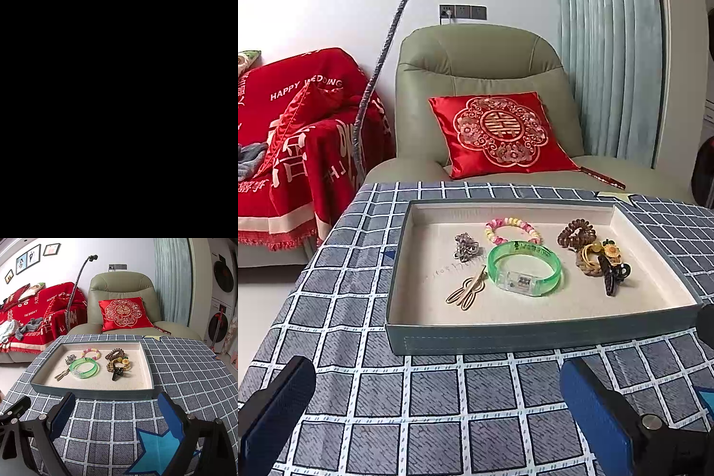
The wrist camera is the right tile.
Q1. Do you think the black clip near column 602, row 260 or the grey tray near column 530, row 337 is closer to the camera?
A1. The grey tray

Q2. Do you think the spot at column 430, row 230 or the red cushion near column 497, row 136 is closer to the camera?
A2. The spot at column 430, row 230

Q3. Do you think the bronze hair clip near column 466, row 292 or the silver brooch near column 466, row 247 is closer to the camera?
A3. The bronze hair clip

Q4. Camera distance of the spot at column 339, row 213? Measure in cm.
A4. 82 cm

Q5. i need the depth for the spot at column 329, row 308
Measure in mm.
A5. 246 mm

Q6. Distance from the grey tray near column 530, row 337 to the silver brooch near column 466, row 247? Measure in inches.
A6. 6 in

